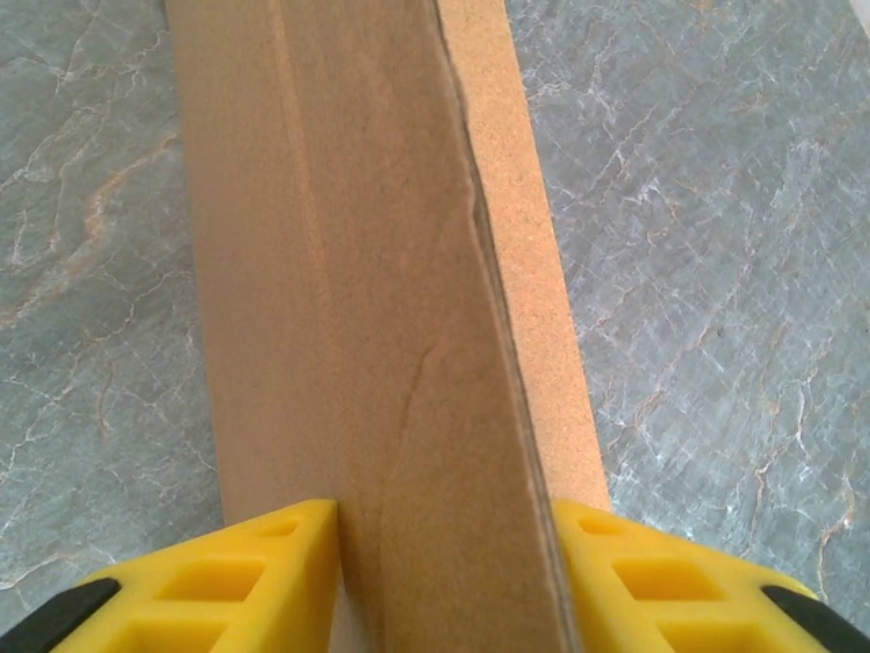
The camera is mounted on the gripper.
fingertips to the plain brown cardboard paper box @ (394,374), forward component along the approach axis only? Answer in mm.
8 millimeters more.
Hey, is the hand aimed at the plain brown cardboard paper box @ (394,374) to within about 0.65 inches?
No
